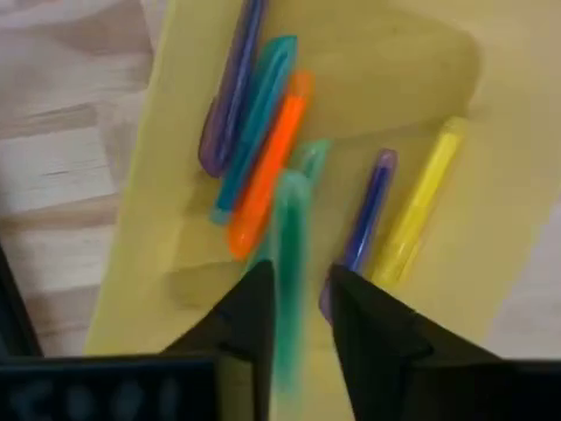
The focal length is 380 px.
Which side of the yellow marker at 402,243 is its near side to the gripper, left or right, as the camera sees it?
Left.
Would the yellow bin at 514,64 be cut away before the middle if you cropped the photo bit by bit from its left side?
No.
